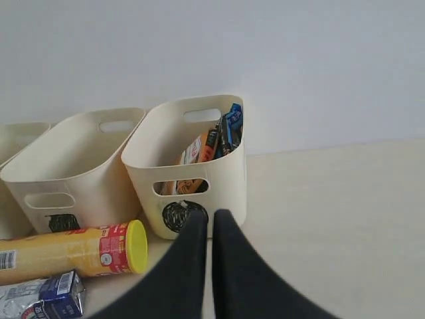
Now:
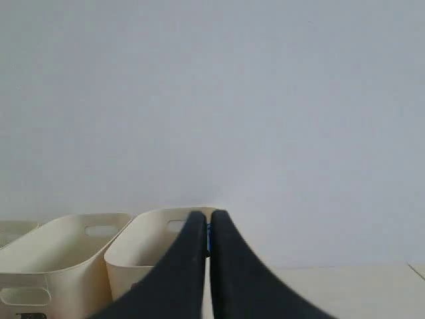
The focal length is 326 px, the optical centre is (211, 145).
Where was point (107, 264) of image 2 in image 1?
[126, 166]
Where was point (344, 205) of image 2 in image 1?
[382, 80]
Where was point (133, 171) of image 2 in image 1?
[138, 60]
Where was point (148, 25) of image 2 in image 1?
out of view
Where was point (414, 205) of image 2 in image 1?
out of view
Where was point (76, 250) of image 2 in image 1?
[95, 147]
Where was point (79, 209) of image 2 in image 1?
[88, 106]
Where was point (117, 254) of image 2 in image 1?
[135, 152]
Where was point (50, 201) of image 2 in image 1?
[56, 99]
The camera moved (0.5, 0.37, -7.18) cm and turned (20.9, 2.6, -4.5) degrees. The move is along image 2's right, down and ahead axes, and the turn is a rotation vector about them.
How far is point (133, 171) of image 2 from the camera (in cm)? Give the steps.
In image 1: (138, 60)
Lens distortion: small
Without the rotation = (138, 60) rotated by (-20.9, -2.6, 4.5) degrees = (127, 175)
Shift in x = 127 − 133 = -6 px, too small to triangulate
Estimated depth ≈ 69.7 cm
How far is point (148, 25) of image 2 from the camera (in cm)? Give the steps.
In image 1: out of view, so can't triangulate
Estimated depth ≈ 64.7 cm
